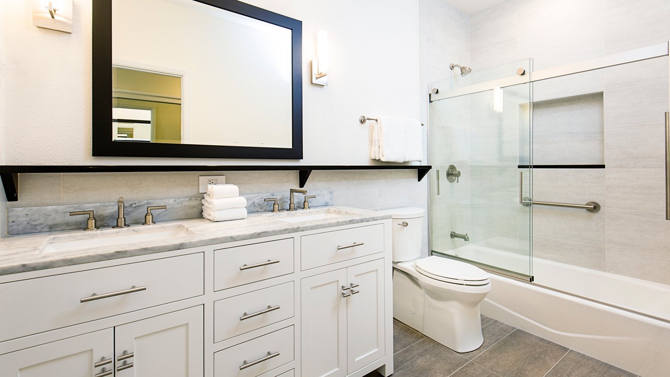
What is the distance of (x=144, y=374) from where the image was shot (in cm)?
98

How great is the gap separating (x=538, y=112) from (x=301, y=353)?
8.81 feet

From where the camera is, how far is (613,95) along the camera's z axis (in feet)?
7.26

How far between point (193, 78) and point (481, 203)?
211 centimetres

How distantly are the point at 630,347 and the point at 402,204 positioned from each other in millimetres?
1494

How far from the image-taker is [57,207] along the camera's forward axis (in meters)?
1.25

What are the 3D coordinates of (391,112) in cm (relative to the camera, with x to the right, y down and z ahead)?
(43, -58, 236)

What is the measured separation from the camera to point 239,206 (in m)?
1.49

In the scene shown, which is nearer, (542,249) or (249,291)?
(249,291)

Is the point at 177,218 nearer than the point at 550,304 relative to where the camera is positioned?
Yes

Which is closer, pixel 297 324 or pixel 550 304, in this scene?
pixel 297 324

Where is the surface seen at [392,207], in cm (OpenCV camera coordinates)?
(44, 14, 239)

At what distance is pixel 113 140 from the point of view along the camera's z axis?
1.34 metres

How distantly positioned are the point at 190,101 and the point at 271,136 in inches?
17.7

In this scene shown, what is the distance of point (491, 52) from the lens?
2.96 meters

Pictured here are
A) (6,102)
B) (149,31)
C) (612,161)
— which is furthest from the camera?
(612,161)

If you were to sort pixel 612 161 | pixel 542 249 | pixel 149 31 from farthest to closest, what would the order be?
pixel 542 249 → pixel 612 161 → pixel 149 31

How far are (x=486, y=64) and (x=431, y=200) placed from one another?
1.48m

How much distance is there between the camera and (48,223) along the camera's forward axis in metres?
1.24

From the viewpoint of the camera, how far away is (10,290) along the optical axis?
80cm

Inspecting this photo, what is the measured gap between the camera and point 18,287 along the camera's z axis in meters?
0.81

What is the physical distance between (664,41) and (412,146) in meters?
1.68

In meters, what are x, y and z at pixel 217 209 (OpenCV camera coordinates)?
(-0.54, 0.10, 1.43)
